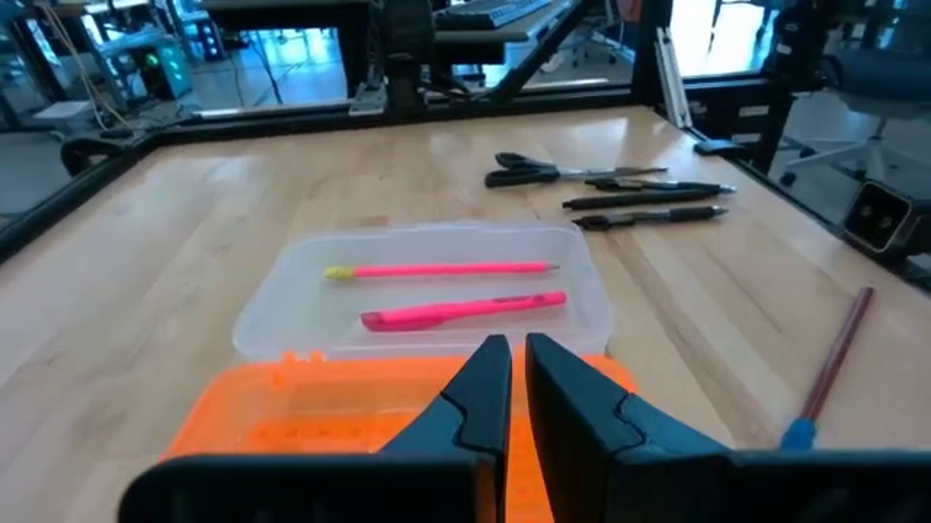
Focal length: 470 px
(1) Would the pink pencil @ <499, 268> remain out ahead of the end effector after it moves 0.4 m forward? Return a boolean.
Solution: false
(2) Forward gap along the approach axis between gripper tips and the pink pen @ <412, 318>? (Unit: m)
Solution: about 0.181 m
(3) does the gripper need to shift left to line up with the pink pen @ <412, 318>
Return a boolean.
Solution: true
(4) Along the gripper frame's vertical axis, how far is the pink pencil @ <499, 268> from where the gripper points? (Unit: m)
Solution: 0.069 m down
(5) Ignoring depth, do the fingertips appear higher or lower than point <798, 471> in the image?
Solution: higher
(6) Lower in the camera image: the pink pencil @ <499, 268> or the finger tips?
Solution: the finger tips
